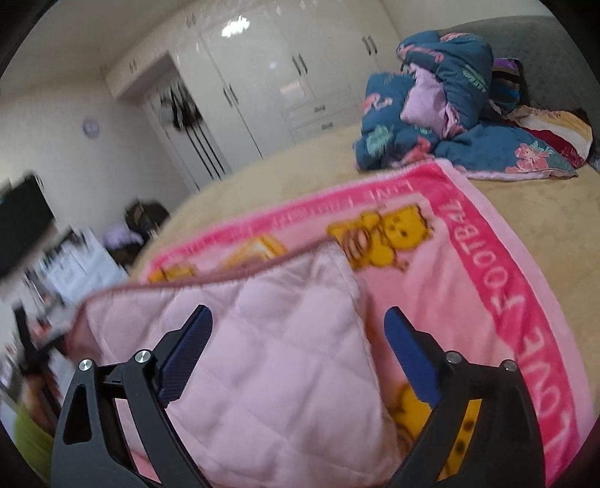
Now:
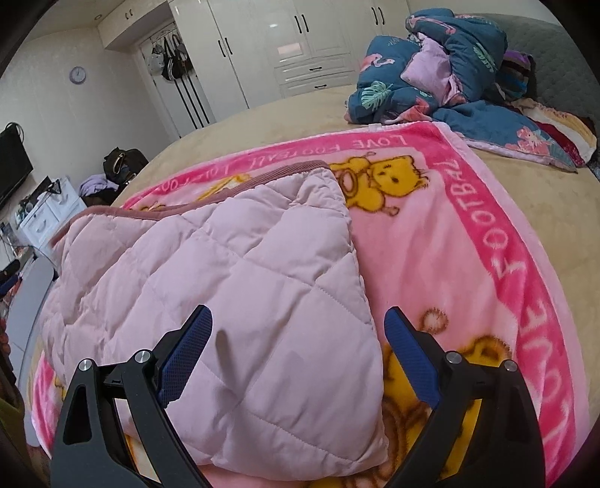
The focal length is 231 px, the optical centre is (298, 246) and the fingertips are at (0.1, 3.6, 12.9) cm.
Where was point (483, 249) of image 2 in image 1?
[484, 290]
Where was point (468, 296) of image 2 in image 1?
[470, 338]
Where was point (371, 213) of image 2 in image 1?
[384, 269]
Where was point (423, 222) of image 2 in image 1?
[430, 273]
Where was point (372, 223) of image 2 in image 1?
[386, 279]
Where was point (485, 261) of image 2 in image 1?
[485, 302]
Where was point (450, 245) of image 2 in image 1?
[454, 291]
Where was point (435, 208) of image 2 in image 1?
[441, 257]
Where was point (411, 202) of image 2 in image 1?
[419, 254]
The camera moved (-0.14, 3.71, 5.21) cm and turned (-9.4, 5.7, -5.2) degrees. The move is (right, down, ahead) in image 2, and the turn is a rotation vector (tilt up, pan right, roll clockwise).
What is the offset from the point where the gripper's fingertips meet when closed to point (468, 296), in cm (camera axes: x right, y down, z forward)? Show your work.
In image 1: (470, 338)
Lens distortion: too large to triangulate
Depth by eye ≈ 18.5 cm
Right of the camera ≈ 17.4 cm
Down from the camera ≈ 5.2 cm
From the fingertips = (right, down, depth) - fingertips = (17.4, 5.2, 18.5) - (0.1, 3.6, 12.9) = (17.3, 1.6, 5.6) cm
Would closing now pinch that exact spot? no
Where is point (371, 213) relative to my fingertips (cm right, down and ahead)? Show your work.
In image 1: (384, 269)
Lens distortion: too large to triangulate
Depth by eye ≈ 31.3 cm
Right of the camera ≈ 10.3 cm
Down from the camera ≈ -4.7 cm
From the fingertips = (right, down, depth) - fingertips = (10.3, -4.7, 31.3) - (0.1, 3.6, 12.9) = (10.2, -8.3, 18.4) cm
Would closing now pinch that exact spot? no
